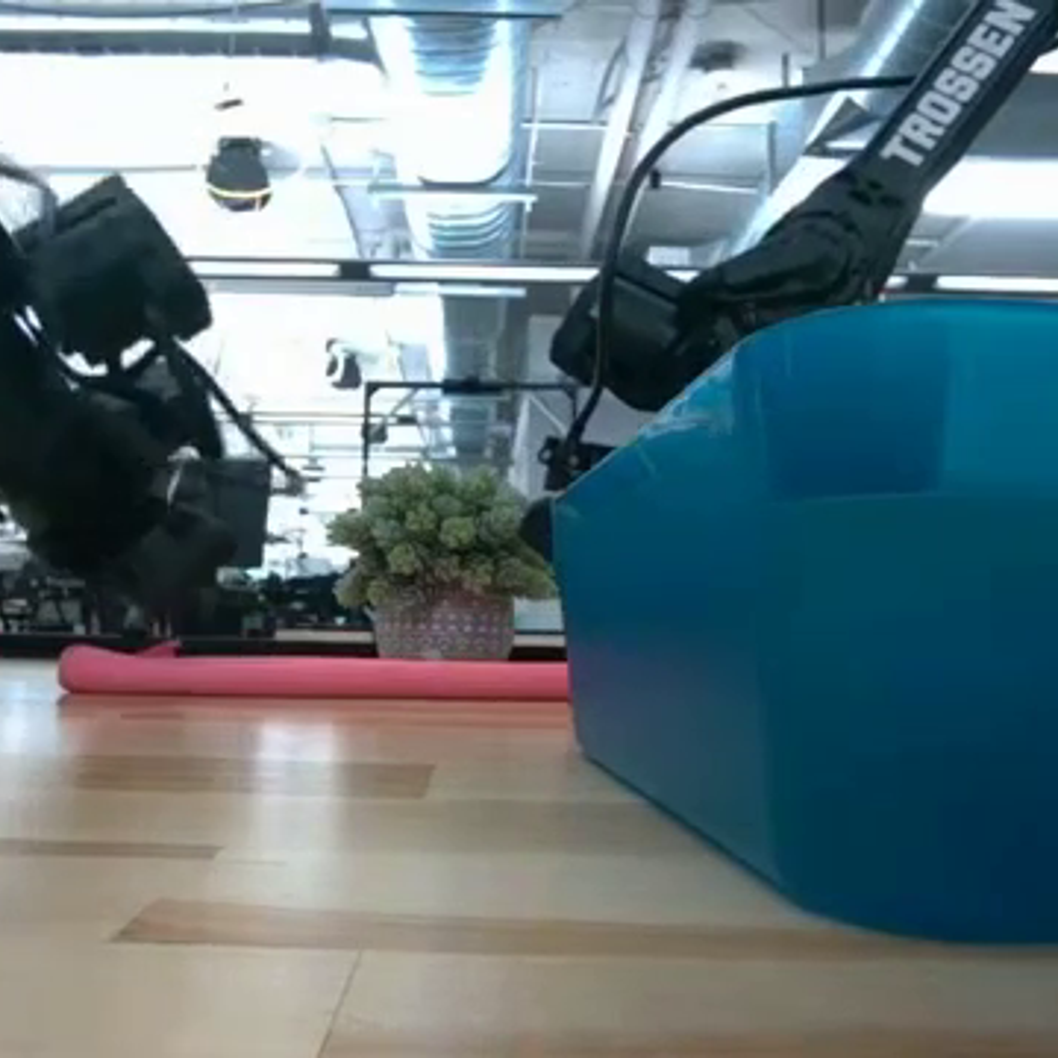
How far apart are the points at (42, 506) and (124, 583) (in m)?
0.06
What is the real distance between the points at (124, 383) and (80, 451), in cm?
6.3
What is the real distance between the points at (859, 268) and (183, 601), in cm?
35.8
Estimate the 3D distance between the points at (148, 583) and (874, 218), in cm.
38.3
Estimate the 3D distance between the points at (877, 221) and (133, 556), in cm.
38.7
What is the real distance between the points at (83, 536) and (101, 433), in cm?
5.1
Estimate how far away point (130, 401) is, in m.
0.48
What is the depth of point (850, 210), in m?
0.47
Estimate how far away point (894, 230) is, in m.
0.47
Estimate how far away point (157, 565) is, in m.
0.43
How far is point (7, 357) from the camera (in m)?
0.41
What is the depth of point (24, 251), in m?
0.42
